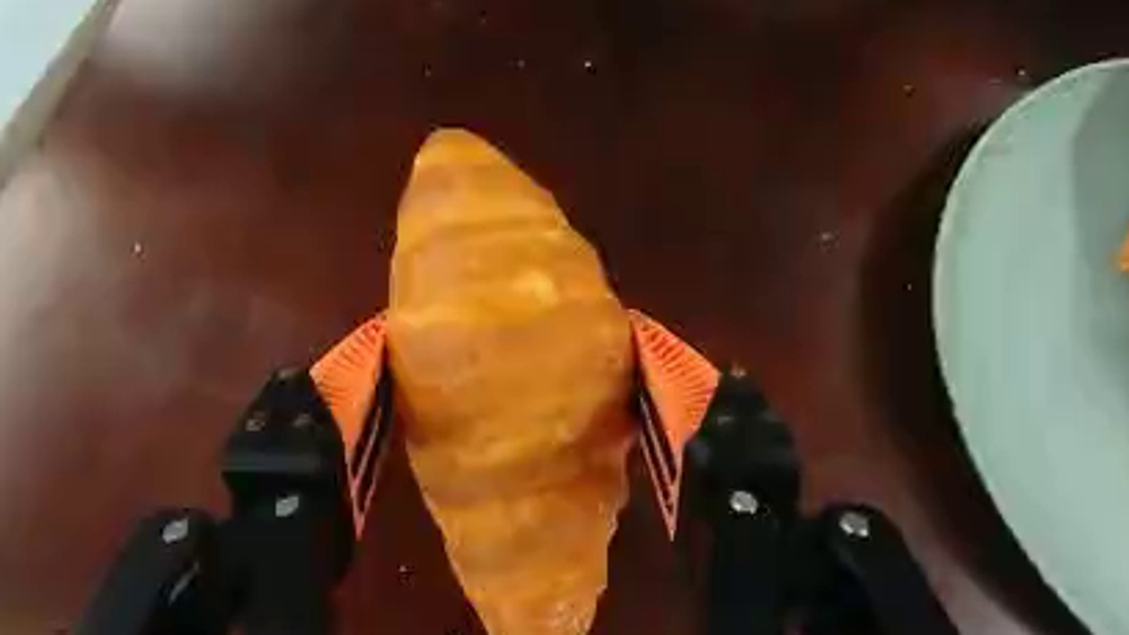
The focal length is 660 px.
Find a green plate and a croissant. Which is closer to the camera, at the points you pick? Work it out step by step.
Green plate: pixel (1053, 360), depth ~ 24.5 cm
Croissant: pixel (506, 321), depth ~ 16.0 cm
Depths: 16.0 < 24.5
Closer: croissant
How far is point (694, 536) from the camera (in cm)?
13.2
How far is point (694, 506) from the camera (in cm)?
13.0
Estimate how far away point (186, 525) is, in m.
0.12
